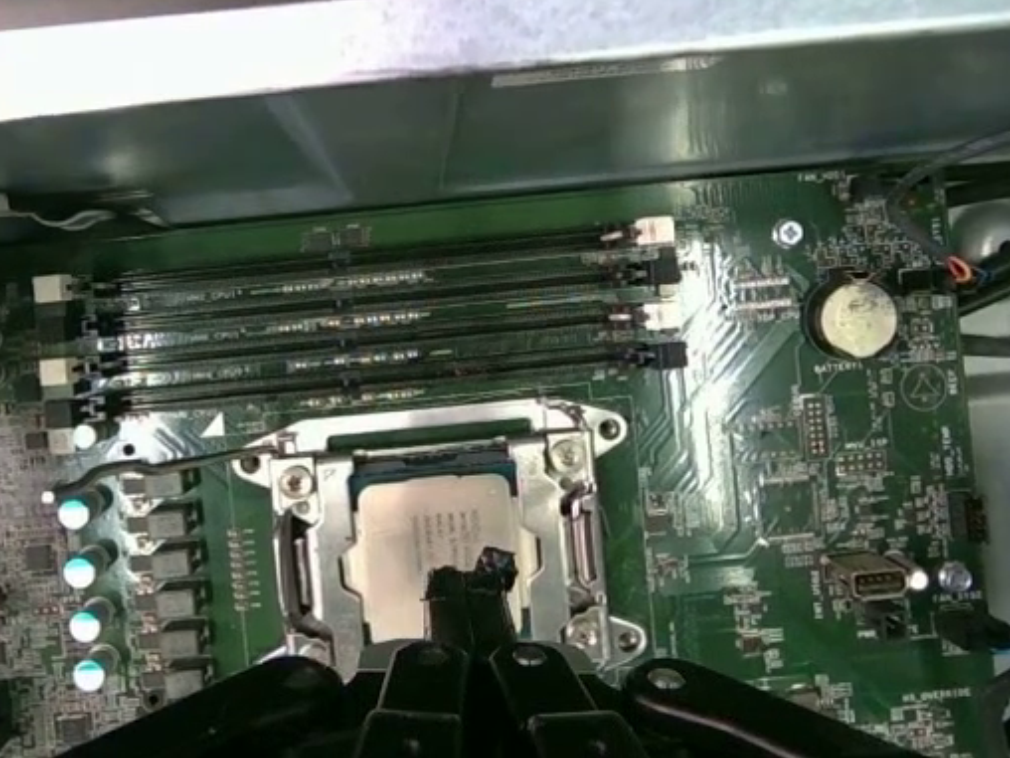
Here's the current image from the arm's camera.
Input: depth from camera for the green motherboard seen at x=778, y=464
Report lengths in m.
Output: roughly 0.209 metres
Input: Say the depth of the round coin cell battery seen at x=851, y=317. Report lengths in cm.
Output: roughly 20.3 centimetres
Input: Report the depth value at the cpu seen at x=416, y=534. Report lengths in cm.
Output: roughly 20.0 centimetres
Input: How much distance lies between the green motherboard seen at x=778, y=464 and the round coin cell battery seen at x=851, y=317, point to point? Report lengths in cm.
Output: roughly 4.3 centimetres
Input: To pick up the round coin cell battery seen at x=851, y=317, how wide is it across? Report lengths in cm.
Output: roughly 2.3 centimetres
